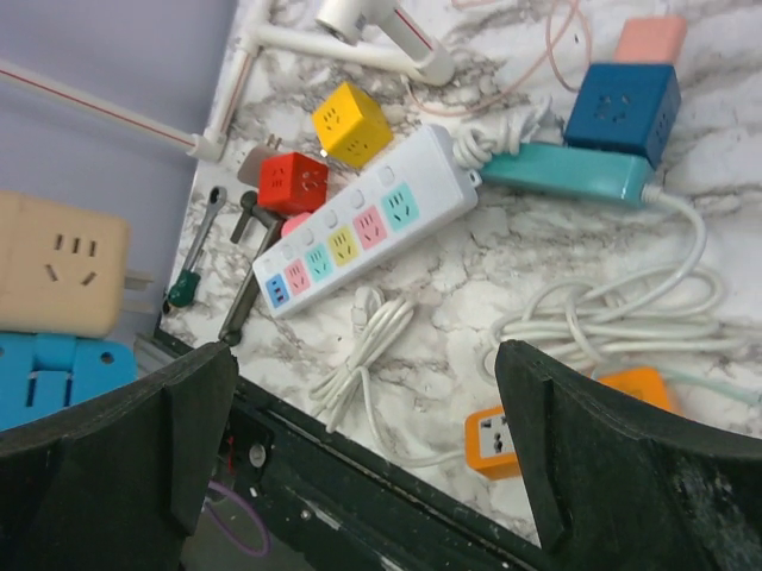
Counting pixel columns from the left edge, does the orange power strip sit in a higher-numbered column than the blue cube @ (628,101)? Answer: No.
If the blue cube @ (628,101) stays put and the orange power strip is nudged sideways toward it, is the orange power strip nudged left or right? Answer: Right.
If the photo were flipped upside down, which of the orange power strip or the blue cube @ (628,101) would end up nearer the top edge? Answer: The orange power strip.
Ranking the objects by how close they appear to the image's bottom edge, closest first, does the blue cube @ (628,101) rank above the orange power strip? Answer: No.
